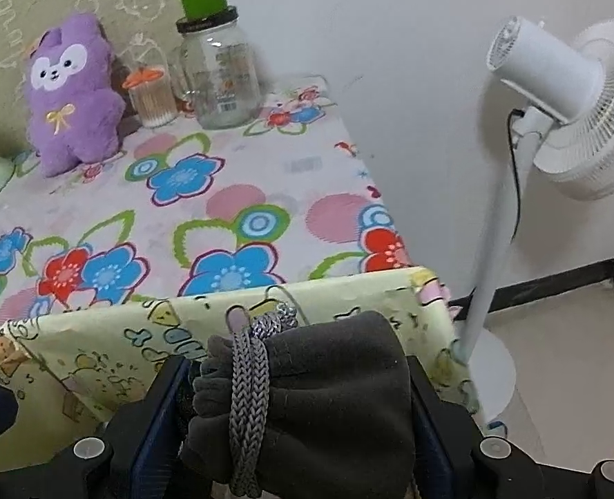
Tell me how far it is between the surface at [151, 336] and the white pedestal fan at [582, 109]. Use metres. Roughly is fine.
0.58 meters

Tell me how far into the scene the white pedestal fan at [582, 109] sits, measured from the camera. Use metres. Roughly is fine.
0.47 meters

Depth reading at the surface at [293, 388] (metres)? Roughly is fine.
0.09 meters

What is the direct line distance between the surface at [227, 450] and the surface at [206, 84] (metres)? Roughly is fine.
0.44 meters

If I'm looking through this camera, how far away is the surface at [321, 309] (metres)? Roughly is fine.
0.16 meters

